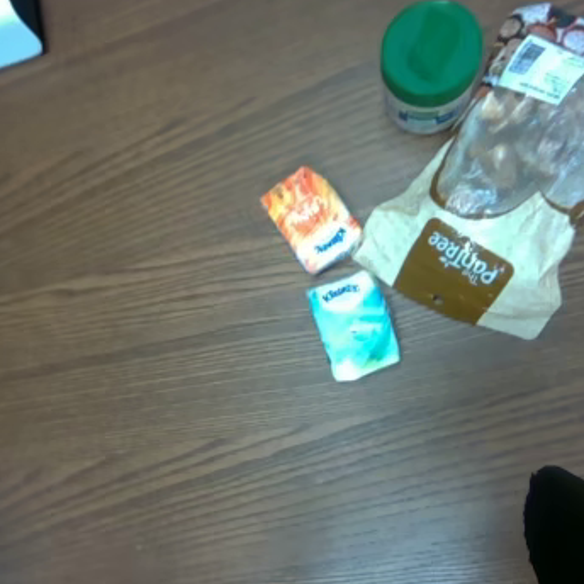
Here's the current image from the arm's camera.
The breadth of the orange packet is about 5.3 centimeters.
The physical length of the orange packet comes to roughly 7.8 centimeters.
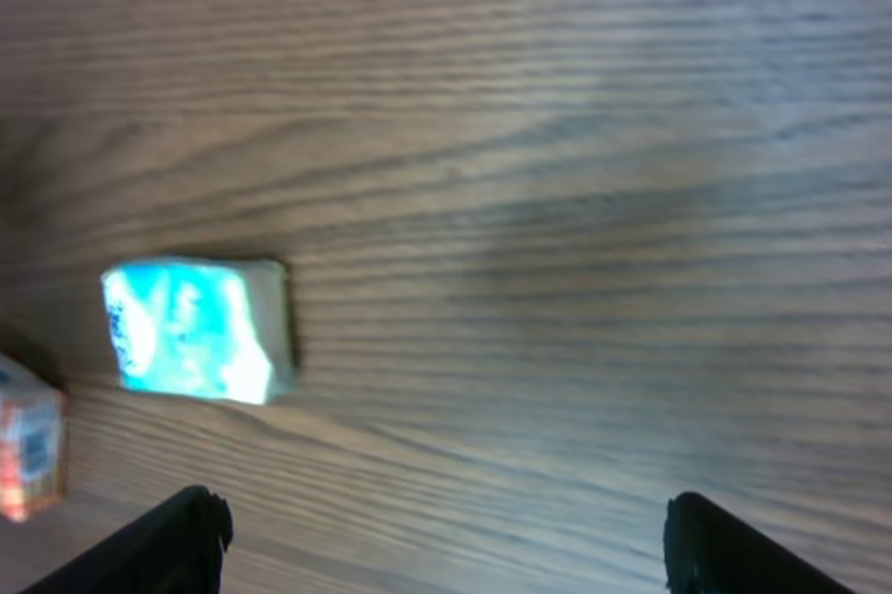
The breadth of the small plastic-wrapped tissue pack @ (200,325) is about 7.3 centimeters.
